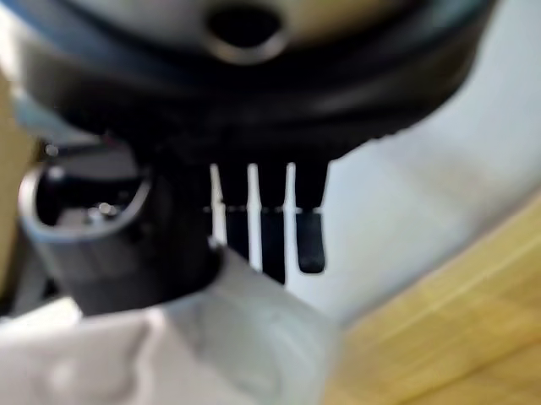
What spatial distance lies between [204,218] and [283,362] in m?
0.048

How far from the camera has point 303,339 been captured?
7.8 cm

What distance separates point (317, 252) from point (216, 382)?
0.067 meters

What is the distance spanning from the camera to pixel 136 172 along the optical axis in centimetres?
5.9

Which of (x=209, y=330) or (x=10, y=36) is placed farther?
(x=209, y=330)

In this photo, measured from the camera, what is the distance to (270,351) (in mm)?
72

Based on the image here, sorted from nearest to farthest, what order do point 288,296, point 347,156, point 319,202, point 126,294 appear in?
point 126,294, point 288,296, point 319,202, point 347,156

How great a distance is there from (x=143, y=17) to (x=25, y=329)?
0.069 metres

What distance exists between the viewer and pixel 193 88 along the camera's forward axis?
48 mm

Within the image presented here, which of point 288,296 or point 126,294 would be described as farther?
point 288,296

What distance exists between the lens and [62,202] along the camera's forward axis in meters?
0.058

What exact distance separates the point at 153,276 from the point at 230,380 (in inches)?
1.30

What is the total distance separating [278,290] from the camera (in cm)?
8.3

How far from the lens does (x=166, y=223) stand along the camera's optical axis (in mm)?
61

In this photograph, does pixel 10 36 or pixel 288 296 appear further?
pixel 288 296

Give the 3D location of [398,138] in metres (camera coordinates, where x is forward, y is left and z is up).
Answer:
(0.234, -0.119, 0.067)

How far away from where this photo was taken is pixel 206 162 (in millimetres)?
68

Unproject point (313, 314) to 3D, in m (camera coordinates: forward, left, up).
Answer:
(0.087, -0.015, -0.035)

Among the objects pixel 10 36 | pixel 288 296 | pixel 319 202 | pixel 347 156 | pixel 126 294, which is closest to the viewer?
pixel 10 36

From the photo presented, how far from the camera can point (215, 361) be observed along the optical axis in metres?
0.064

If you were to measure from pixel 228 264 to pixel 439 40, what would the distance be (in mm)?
72

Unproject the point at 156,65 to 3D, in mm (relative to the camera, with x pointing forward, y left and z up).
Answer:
(45, 20, 26)

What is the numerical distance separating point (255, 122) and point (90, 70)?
0.101 feet
